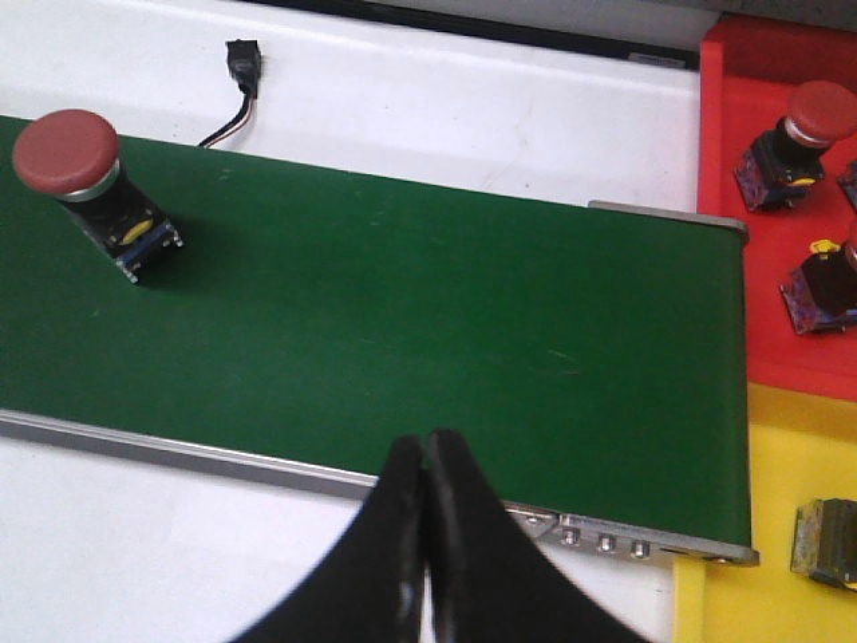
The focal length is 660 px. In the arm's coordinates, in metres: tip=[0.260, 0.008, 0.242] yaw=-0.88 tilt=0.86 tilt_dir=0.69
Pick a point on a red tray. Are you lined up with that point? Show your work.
Red tray: pixel (757, 59)
Where the gripper would land if it went straight down: (442, 586)
Gap right in the picture ≈ 0.215 m
Gap up in the picture ≈ 0.320 m
Picture right, in the arm's axes = (cos(yaw), sin(yaw)) = (cos(-0.88), sin(-0.88)) = (0.637, -0.771)
Picture up, in the arm's axes = (-sin(yaw), cos(yaw)) = (0.771, 0.637)
Move = gap right × picture right + gap up × picture up = 0.215 × (0.637, -0.771) + 0.320 × (0.771, 0.637) = (0.384, 0.038) m
Target = tip + move = (0.260, 0.008) + (0.384, 0.038) = (0.644, 0.046) m
Length of the move = √(0.384² + 0.038²) = 0.386 m
Lined up (within 0.02 m)? 0.386 ≥ 0.02, so no
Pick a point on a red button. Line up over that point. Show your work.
Red button: pixel (67, 150)
Where the gripper would land if it went straight down: (442, 586)
Gap right in the picture ≈ -0.134 m
Gap up in the picture ≈ 0.142 m
Picture right, in the arm's axes = (cos(yaw), sin(yaw)) = (cos(-0.88), sin(-0.88)) = (0.637, -0.771)
Picture up, in the arm's axes = (-sin(yaw), cos(yaw)) = (0.771, 0.637)
Move = gap right × picture right + gap up × picture up = -0.134 × (0.637, -0.771) + 0.142 × (0.771, 0.637) = (0.024, 0.194) m
Target = tip + move = (0.260, 0.008) + (0.024, 0.194) = (0.284, 0.202) m
Length of the move = √(0.024² + 0.194²) = 0.195 m
Lined up before moving (within 0.02 m)? 0.195 ≥ 0.02, so no
